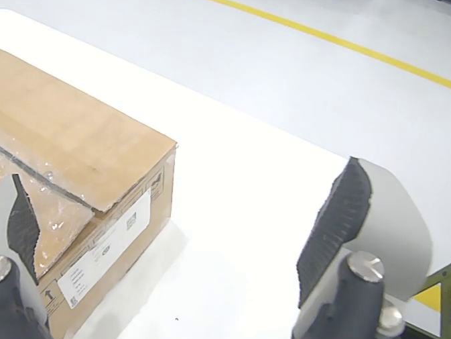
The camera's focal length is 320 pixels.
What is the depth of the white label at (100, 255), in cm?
31.7
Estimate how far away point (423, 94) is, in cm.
177.2
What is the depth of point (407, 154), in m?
1.46
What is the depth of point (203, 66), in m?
1.79
